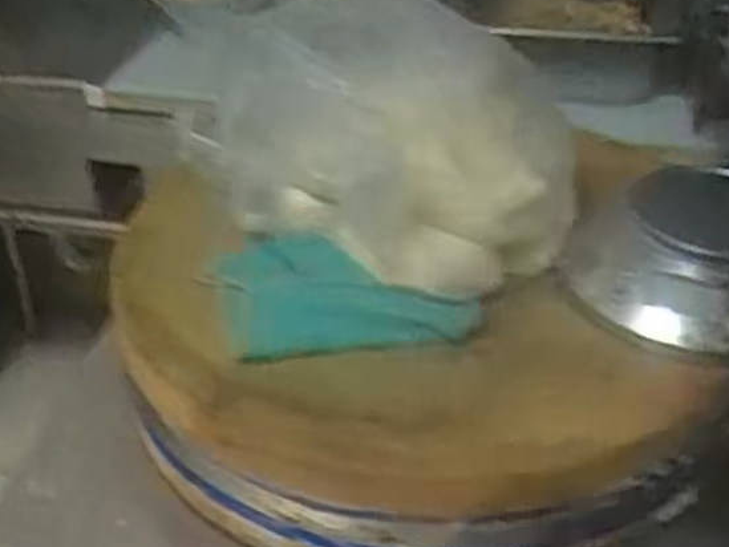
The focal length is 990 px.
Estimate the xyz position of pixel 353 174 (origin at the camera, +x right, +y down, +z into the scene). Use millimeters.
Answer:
(-7, -61, 616)

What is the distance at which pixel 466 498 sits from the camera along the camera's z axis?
0.567 m

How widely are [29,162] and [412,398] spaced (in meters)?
0.892

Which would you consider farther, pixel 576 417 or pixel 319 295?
pixel 319 295

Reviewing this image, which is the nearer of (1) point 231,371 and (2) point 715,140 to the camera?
(1) point 231,371

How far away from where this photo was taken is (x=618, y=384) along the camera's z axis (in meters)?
0.614

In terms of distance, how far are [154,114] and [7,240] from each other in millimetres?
787

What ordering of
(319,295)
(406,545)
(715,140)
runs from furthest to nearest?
(715,140)
(319,295)
(406,545)

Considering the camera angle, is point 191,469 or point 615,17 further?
point 615,17

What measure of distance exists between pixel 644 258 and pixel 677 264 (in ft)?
0.071

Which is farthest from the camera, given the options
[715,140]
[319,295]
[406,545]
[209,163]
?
[715,140]

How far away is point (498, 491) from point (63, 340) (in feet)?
4.808

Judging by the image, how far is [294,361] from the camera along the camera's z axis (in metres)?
0.631

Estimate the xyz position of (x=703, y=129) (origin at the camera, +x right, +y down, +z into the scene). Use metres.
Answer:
(0.366, -0.156, 1.082)

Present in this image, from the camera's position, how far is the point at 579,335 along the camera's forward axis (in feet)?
2.130

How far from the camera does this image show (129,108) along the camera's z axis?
1190 mm

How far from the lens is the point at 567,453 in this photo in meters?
0.562

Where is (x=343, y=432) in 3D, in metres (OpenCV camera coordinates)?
(-0.012, 0.092, 0.573)

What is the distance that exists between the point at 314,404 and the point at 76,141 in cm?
78.5

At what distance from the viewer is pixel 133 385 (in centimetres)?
65.6

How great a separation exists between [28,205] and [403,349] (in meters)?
0.866

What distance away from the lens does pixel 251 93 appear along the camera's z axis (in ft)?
2.097

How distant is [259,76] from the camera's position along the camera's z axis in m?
0.621
